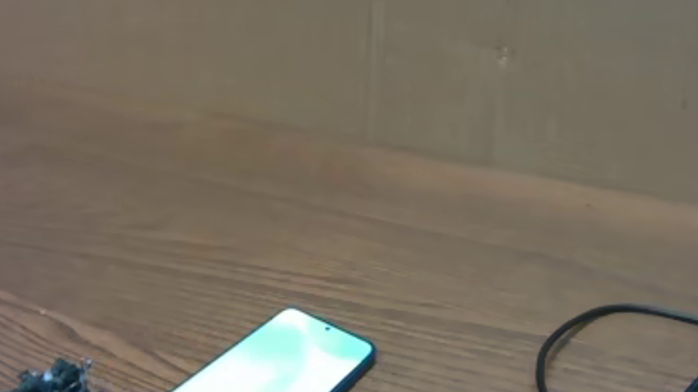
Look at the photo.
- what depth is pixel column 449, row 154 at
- From the viewpoint of this photo, pixel column 449, row 154 is 669 mm away.
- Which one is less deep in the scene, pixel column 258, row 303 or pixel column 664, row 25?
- Looking at pixel column 258, row 303 and pixel column 664, row 25, what sits nearer the lens is pixel column 258, row 303.
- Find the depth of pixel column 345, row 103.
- The distance from the camera to pixel column 345, row 103 is 707 mm.
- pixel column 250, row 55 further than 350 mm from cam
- Yes.
